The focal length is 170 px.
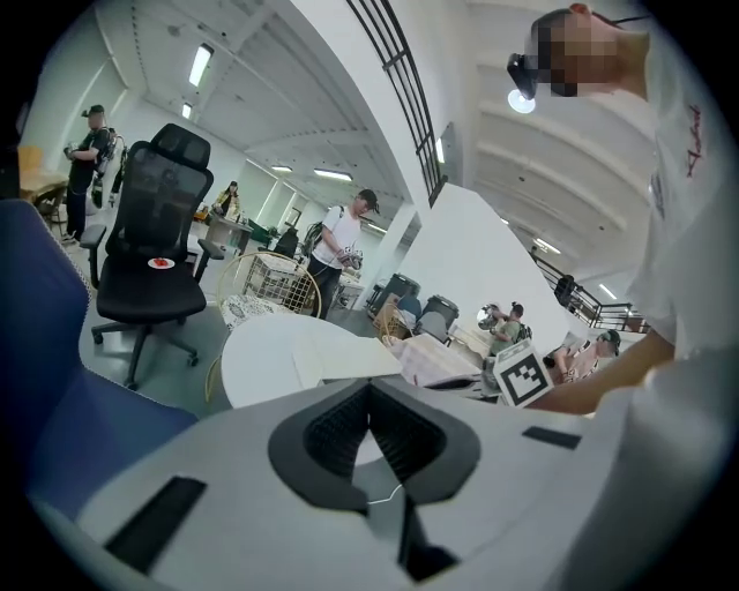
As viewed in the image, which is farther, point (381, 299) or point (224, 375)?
point (381, 299)

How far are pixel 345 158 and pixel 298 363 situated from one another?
393.9 cm

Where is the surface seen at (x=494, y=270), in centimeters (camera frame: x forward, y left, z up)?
(322.0, -269.1, 48.8)

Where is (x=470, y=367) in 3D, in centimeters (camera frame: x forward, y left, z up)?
(117.9, -79.3, -57.6)

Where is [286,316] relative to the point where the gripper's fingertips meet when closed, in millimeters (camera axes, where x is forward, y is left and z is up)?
(441, 281, -25)

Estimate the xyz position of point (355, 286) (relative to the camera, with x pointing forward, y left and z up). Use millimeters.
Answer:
(3080, 235, 120)

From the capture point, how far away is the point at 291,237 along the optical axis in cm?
362.3

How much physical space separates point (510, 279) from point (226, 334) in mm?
4598

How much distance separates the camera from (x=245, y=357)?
30.9 centimetres

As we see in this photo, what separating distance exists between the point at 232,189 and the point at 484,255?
550.9cm

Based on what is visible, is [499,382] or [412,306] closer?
[499,382]

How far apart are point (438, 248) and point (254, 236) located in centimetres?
539.8

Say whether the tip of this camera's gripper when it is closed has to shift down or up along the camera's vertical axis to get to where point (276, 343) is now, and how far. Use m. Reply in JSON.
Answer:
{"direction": "down", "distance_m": 0.075}

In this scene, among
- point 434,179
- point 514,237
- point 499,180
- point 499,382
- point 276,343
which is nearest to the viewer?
point 499,382

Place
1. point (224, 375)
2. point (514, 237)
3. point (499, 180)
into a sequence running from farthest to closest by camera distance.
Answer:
point (499, 180) > point (514, 237) > point (224, 375)

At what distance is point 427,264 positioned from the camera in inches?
150.11

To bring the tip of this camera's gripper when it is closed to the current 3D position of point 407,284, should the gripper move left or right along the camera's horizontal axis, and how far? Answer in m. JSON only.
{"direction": "right", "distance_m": 0.716}

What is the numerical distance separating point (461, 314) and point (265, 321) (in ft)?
12.42

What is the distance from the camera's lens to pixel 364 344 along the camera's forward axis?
489 mm

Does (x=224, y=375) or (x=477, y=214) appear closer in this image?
(x=224, y=375)

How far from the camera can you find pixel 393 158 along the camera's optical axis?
2.01m

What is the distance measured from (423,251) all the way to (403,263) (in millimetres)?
547

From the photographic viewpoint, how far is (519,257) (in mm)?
3001

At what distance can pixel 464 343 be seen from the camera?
311.3 centimetres

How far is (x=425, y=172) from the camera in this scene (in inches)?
124.66

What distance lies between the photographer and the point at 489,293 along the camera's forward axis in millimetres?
3259

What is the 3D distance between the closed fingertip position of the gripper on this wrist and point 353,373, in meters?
0.27
